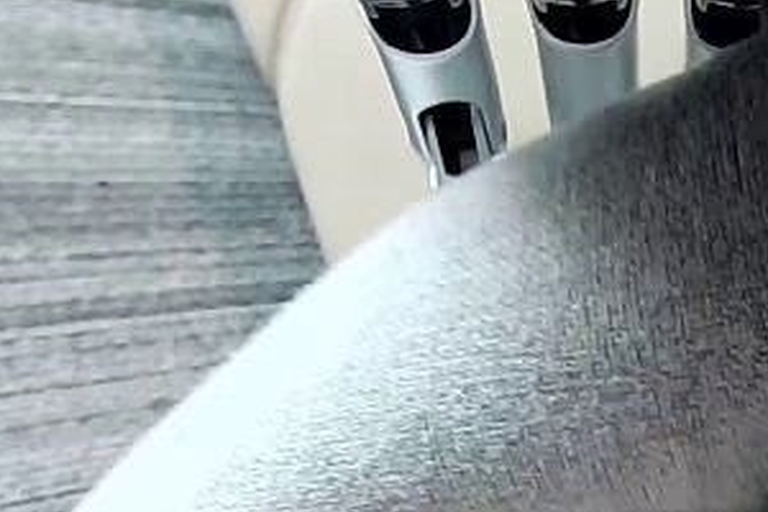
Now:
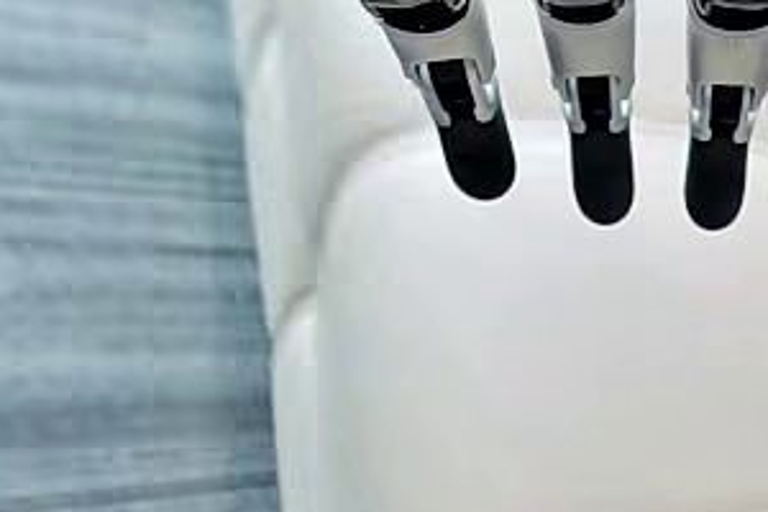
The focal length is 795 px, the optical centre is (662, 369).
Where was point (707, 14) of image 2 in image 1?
on the gripper
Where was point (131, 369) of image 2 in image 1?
[42, 139]
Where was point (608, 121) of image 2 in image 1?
moved
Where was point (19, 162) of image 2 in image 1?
out of view
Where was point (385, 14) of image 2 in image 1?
on the gripper
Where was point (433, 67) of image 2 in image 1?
on the gripper
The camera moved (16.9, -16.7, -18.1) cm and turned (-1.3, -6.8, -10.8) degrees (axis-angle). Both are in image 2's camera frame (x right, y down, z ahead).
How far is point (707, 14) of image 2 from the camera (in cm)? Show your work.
In image 1: it moves with the camera, so can't triangulate
Depth ≈ 13.6 cm
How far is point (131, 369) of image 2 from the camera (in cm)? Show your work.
In image 1: (42, 139)
Lens distortion: small
Without the rotation = (42, 139) rotated by (1.3, 6.8, 10.8) degrees = (227, 41)
Disparity in y = 41 - 369 = -328 px
Pixels from centre = 41 - 369 = -328 px
Depth = (focal length · move down - pixels from centre · move ahead) / disparity = (795 · (-16.7) - (-328) · (-18.1)) / (-328) = (-13276.5 - 5936.8) / (-328) = -19213.3 / (-328) = 58.6 cm
